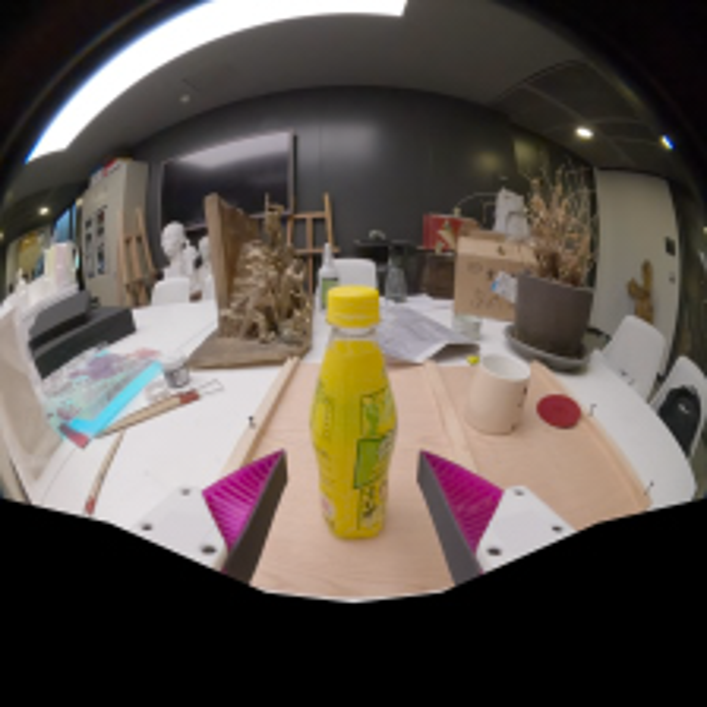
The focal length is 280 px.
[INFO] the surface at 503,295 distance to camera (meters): 0.83
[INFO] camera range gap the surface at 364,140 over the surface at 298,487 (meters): 1.72
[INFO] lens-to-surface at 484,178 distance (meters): 2.14
